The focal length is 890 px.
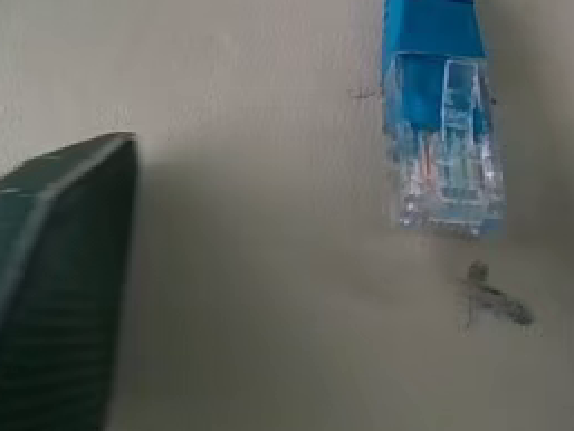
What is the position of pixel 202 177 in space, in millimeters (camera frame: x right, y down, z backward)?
(-10, -5, -102)

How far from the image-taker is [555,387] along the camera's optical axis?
90 millimetres

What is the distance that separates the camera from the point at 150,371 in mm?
92

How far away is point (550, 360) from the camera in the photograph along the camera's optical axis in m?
0.092

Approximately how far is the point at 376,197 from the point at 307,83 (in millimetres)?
18

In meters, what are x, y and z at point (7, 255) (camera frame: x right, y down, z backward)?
(-0.023, 0.003, -0.073)

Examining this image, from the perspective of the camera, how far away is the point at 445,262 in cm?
9.7

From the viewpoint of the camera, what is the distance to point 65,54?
11.0cm

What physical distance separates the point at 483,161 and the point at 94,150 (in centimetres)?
4.3

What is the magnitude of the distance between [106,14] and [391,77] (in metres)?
0.038

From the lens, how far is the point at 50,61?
11.0 cm

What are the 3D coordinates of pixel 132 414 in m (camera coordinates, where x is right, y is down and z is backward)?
(-0.015, 0.019, -0.090)

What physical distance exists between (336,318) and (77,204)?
0.029 m

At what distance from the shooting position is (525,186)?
101 mm

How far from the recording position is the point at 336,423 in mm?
90

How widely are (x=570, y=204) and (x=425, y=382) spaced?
2.7 cm

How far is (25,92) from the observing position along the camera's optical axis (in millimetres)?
107
